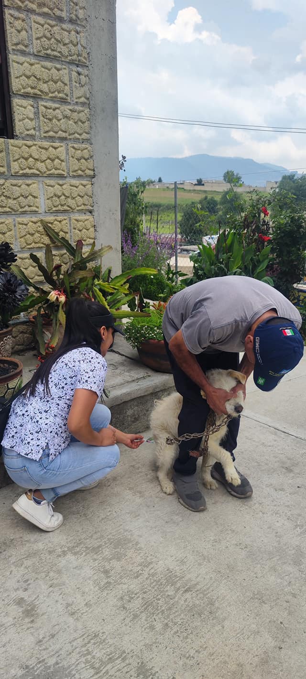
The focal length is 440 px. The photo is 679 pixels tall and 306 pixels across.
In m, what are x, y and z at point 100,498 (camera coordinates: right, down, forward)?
(-0.35, 1.06, 2.96)

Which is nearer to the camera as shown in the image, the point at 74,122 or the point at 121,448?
the point at 121,448

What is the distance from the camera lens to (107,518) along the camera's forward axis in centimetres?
275

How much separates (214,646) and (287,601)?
0.47 metres

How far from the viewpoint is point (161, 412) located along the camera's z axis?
10.3 ft

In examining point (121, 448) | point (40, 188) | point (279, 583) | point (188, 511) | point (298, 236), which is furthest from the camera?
point (298, 236)

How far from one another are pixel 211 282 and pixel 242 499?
1.50 m

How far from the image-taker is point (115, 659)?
1879 millimetres

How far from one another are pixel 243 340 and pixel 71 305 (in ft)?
3.19

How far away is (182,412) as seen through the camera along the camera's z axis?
2906 mm

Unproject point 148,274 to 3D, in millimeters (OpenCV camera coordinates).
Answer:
(-72, -1020, 6992)

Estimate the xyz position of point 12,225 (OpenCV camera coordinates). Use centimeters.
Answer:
(-133, -108, 418)

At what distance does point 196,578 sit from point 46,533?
0.91 meters

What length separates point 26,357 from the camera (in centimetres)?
442

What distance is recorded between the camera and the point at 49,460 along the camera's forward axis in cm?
249

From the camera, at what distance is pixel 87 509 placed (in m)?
2.84

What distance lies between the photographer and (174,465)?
10.2 ft

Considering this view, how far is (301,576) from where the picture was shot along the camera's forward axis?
2.37 metres

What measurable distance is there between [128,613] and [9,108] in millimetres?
4078

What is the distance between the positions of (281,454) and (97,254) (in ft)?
8.19

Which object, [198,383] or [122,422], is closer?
[198,383]

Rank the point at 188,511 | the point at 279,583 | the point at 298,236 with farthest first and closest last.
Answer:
the point at 298,236, the point at 188,511, the point at 279,583

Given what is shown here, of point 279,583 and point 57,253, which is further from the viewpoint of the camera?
point 57,253
